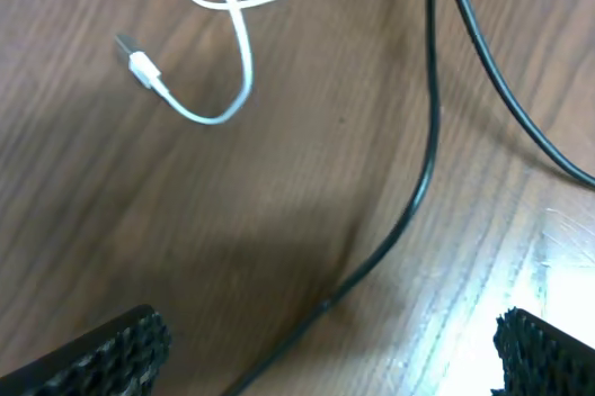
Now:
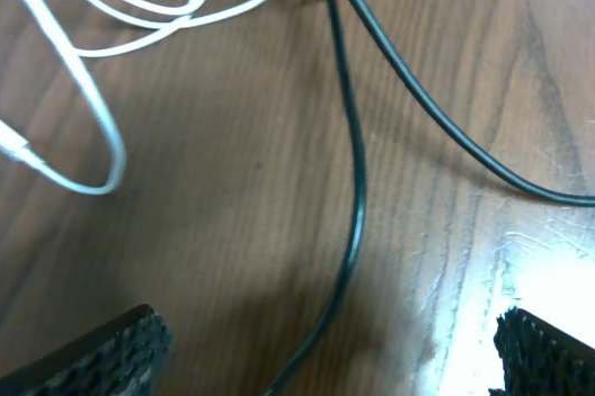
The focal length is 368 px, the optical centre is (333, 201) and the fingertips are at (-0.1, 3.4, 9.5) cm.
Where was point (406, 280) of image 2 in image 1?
[452, 234]
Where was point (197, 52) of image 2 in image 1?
[302, 14]
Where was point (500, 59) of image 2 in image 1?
[570, 56]
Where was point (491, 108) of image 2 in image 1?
[553, 99]
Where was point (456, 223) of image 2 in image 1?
[504, 194]
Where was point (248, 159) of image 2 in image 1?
[334, 113]
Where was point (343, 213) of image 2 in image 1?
[408, 170]
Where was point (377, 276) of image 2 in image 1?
[429, 226]
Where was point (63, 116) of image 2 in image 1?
[184, 56]
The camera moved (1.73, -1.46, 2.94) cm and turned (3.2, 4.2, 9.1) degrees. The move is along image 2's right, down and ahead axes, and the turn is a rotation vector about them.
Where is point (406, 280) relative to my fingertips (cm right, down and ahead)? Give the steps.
In image 1: (452, 234)
Lens distortion: small
With the camera's turn undone = (452, 234) rotated by (-3.2, -4.2, -9.1) degrees = (429, 237)
Disparity in y = 237 - 280 = -43 px
Pixels from centre = 237 - 201 = 36 px
Depth = (focal length · move down - pixels from centre · move ahead) / disparity = (368 · (-1.46) - 36 · 2.94) / (-43) = (-537.28 - 105.84) / (-43) = -643.12 / (-43) = 15.0 cm
Right of the camera = (x - centre x) · depth / focal length = (406 - 333) · 15.0 / 368 = 3.0 cm
Down from the camera = (y - centre y) · depth / focal length = (280 - 201) · 15.0 / 368 = 3.2 cm
From the fingertips = (right, down, depth) - fingertips = (3.0, 3.2, 15.0) - (-0.1, 3.4, 9.5) = (3.1, -0.2, 5.5) cm
Would the fingertips close on that exact spot? no
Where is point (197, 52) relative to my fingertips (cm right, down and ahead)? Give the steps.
In image 1: (302, 14)
Lens distortion: small
With the camera's turn undone = (302, 14) rotated by (-3.2, -4.2, -9.1) degrees = (249, 46)
Disparity in x = 249 - 197 = 52 px
Pixels from centre = 249 - 333 = -84 px
Depth = (focal length · move right - pixels from centre · move ahead) / disparity = (368 · 1.73 - (-84) · 2.94) / 52 = (636.64 - (-246.96)) / 52 = 883.6 / 52 = 17.0 cm
Right of the camera ≈ -6.4 cm
Down from the camera ≈ -7.0 cm
From the fingertips = (right, down, depth) - fingertips = (-6.4, -7.0, 17.0) - (-0.1, 3.4, 9.5) = (-6.3, -10.4, 7.5) cm
Would the fingertips close on that exact spot? no
